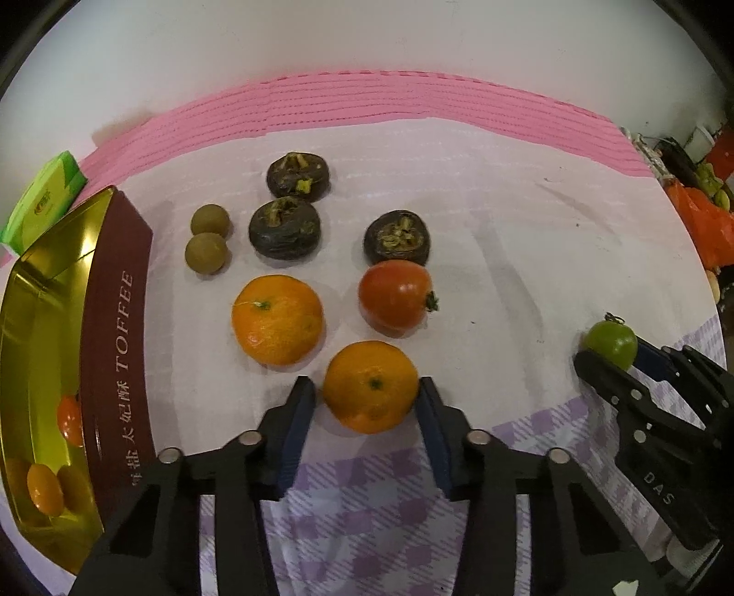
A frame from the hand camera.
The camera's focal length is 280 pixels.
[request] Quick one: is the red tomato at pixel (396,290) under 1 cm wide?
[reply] Nope.
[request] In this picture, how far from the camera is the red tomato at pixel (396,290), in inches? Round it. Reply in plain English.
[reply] Relative to the camera, the red tomato at pixel (396,290) sits at a depth of 5 in.
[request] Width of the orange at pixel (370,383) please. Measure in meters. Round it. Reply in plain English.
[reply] In reality, the orange at pixel (370,383) is 0.04 m wide.
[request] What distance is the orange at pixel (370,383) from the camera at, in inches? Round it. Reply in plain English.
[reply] The orange at pixel (370,383) lies at roughly 4 in from the camera.
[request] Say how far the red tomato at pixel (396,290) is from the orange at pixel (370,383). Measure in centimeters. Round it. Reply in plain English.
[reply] The estimated distance from the orange at pixel (370,383) to the red tomato at pixel (396,290) is 4 cm.
